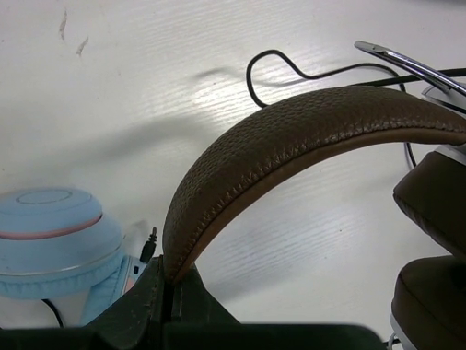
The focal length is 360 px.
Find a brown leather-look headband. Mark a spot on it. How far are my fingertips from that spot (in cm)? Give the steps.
Where the fingertips would meet: at (174, 266), depth ≈ 14.9 cm
Brown leather-look headband: at (305, 129), depth ≈ 10.1 cm
Forward = object depth − fingertip depth = 10.1 − 14.9 = -4.8 cm
Right of the fingertips ≈ 3.9 cm
Down from the fingertips ≈ -4.4 cm
Total distance = √(forward² + right² + down²) = √((-4.8)² + 3.9² + (-4.4)²) = 7.6 cm
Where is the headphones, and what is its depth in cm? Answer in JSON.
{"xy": [47, 244], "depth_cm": 20.3}
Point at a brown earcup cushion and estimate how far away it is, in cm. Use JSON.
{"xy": [438, 290], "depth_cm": 15.3}
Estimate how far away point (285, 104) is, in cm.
11.5
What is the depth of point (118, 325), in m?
0.08
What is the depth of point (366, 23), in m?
0.28
